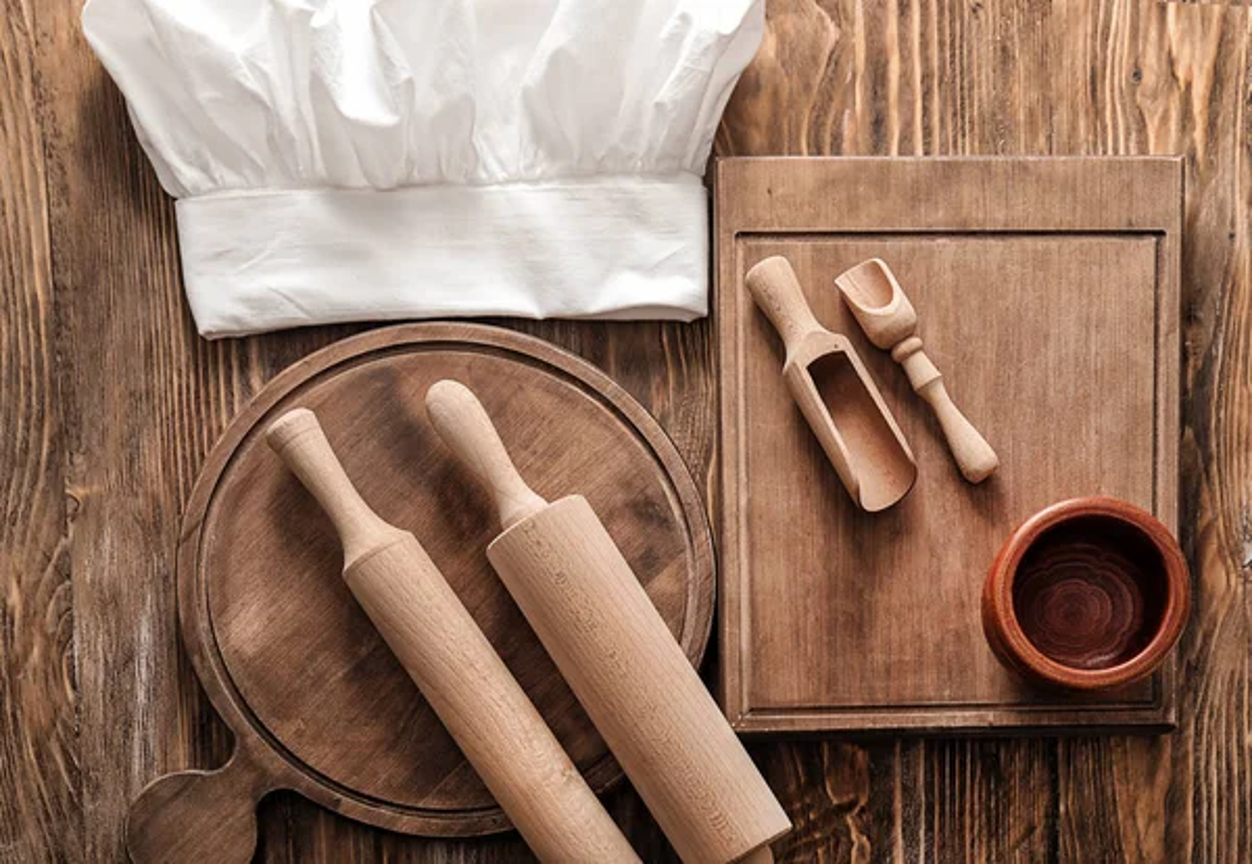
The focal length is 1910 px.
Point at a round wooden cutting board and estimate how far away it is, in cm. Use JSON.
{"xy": [412, 483], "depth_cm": 106.4}
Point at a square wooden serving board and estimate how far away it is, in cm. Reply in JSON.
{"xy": [1010, 366], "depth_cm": 107.4}
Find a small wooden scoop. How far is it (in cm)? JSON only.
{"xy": [835, 393], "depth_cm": 106.8}
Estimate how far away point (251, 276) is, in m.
1.060
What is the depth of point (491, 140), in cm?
106.2
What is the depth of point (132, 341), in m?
1.082
